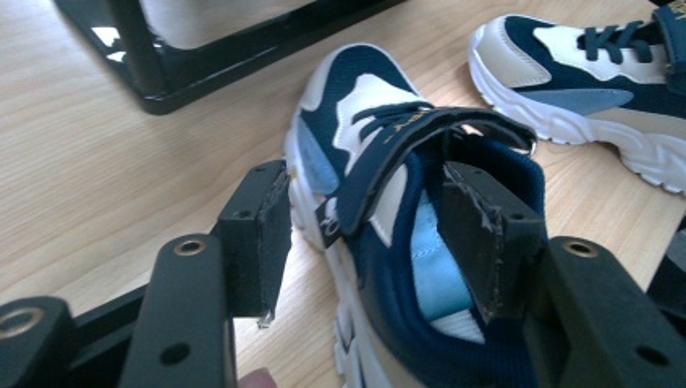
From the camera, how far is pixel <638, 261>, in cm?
23.2 centimetres
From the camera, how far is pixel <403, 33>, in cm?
30.1 centimetres
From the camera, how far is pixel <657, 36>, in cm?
22.9 centimetres
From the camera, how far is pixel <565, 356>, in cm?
6.4 centimetres
